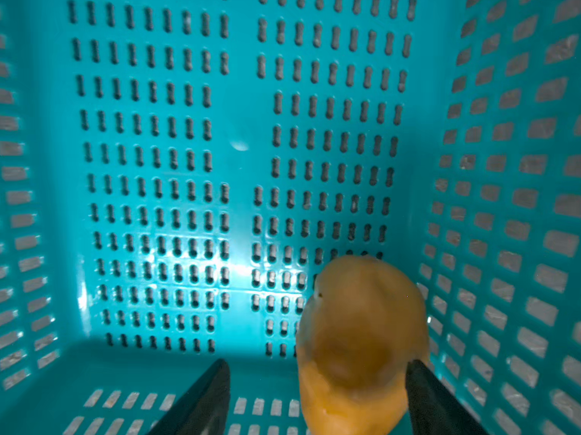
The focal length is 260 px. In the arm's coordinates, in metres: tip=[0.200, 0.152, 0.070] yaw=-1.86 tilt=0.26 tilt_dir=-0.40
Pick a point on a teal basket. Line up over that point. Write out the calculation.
Teal basket: at (204, 143)
Where the gripper would land: (321, 289)
Gap right in the picture ≈ -0.064 m
Gap up in the picture ≈ 0.080 m
Picture right, in the arm's axes = (cos(yaw), sin(yaw)) = (cos(-1.86), sin(-1.86)) = (-0.285, -0.958)
Picture up, in the arm's axes = (-sin(yaw), cos(yaw)) = (0.958, -0.285)
Move = gap right × picture right + gap up × picture up = -0.064 × (-0.285, -0.958) + 0.080 × (0.958, -0.285) = (0.095, 0.039) m
Target = tip + move = (0.200, 0.152) + (0.095, 0.039) = (0.295, 0.191) m
Distance to move = √(0.095² + 0.039²) = 0.103 m
Already lined up (within 0.02 m)? 0.103 ≥ 0.02, so no
